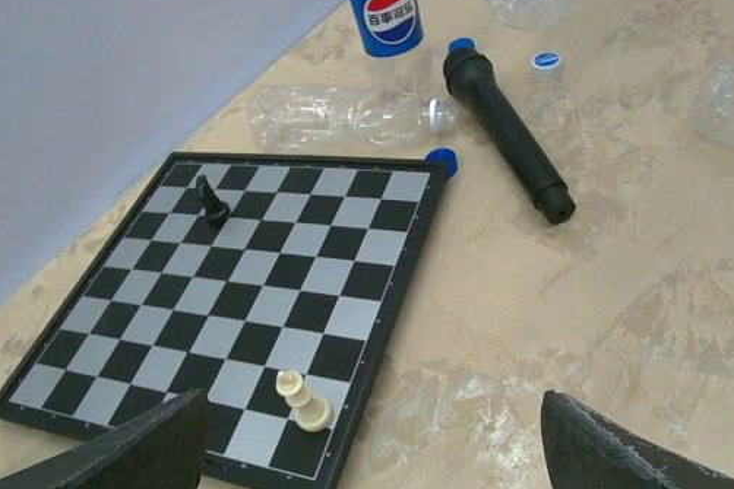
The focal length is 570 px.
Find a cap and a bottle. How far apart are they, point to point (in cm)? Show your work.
Cap: at (546, 63), depth ≈ 57.3 cm
Bottle: at (315, 116), depth ≈ 56.5 cm
Gap across the image ≈ 23.9 cm
Depth gap = 57.3 - 56.5 = 0.8 cm
Total distance = √(gap across the image² + depth gap²) = √(23.9² + 0.8²) = 23.9 cm
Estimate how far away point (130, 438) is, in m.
0.108
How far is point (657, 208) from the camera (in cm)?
45.8
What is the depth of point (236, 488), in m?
0.391
